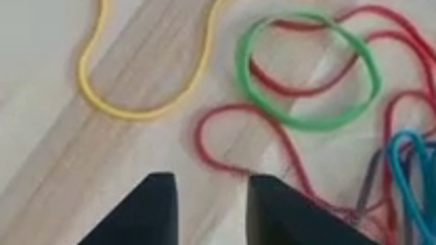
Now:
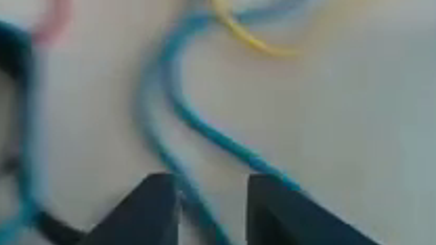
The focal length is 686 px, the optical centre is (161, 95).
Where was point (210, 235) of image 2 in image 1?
out of view
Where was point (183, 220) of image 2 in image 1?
out of view
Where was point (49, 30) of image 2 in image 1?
out of view
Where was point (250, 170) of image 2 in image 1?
out of view
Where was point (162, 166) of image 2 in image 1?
out of view
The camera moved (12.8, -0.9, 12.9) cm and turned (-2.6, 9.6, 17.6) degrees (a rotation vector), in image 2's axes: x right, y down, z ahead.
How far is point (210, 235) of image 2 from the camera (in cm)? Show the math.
Same point in image 1: out of view, so can't triangulate
Estimated depth ≈ 17.9 cm
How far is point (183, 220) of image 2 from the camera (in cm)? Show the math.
Same point in image 1: out of view, so can't triangulate
Estimated depth ≈ 17.8 cm
